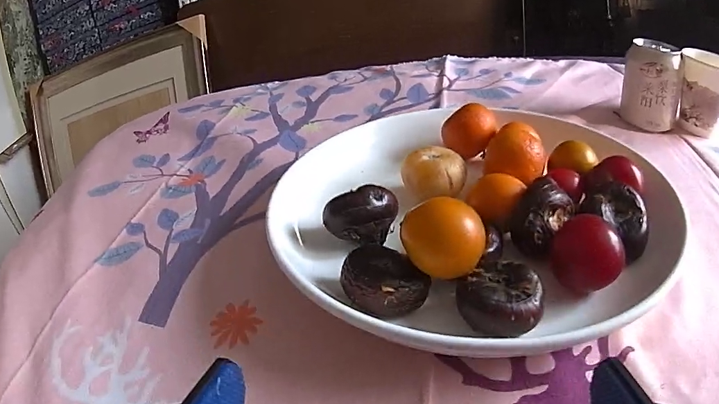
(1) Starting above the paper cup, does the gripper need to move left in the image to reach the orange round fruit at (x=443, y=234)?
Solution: yes
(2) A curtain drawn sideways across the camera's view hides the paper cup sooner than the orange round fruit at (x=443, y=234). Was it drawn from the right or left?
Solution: right
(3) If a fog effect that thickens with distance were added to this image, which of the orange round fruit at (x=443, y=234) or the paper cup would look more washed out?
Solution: the paper cup
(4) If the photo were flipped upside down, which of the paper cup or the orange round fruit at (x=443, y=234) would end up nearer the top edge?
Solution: the orange round fruit
